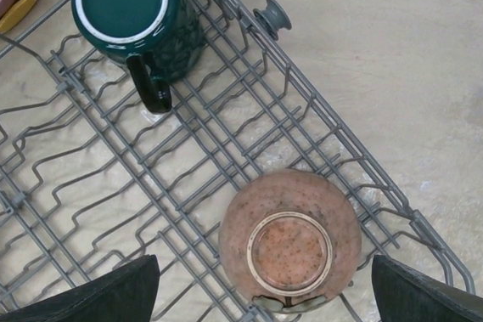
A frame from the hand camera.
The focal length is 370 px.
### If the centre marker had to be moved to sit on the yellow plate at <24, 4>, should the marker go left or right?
left

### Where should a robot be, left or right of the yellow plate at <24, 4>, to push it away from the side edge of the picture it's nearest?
left

